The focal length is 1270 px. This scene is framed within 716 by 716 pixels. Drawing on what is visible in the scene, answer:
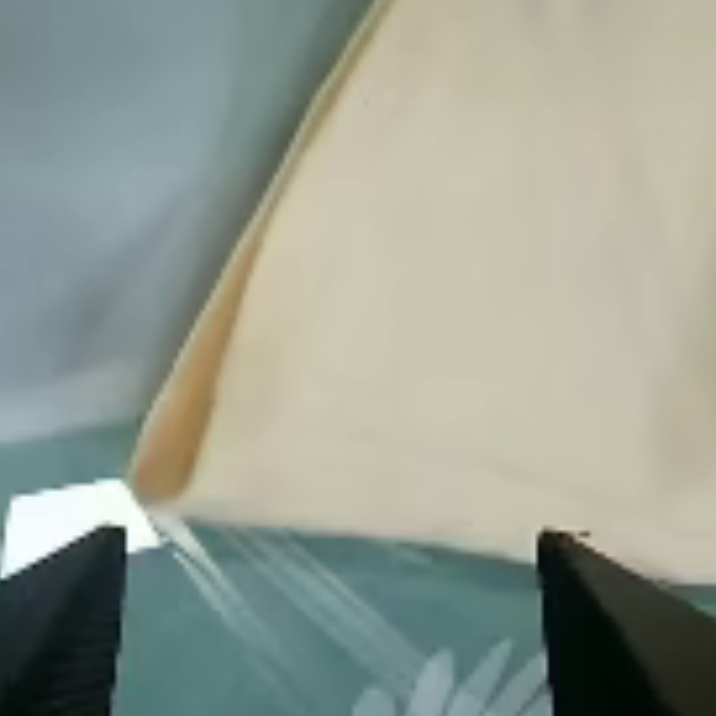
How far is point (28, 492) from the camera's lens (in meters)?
0.190

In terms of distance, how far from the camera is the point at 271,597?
0.770 feet

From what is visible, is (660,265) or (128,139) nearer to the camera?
(128,139)

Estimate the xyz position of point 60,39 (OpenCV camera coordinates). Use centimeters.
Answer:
(-3.9, -4.1, 16.5)

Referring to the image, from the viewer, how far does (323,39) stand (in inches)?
7.51

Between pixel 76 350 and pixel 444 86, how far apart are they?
75mm

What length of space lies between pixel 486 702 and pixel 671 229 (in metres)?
0.119

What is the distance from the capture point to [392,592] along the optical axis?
0.846ft

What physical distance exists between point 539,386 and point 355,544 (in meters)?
0.052

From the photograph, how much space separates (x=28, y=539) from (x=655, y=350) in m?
0.151

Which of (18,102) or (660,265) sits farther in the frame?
(660,265)

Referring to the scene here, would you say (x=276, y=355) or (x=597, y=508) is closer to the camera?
(x=276, y=355)

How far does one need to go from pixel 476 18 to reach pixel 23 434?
9.8cm

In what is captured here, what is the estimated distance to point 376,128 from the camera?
20.5 cm

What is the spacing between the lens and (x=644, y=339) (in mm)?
279

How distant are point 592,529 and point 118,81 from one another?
0.172m

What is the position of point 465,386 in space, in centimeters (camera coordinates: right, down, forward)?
(2.1, 0.6, 24.7)

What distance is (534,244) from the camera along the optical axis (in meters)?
0.242

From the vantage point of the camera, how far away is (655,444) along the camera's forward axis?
0.301 m

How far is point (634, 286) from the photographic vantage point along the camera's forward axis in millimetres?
269

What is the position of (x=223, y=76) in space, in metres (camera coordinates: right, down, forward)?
(-0.019, -0.041, 0.182)
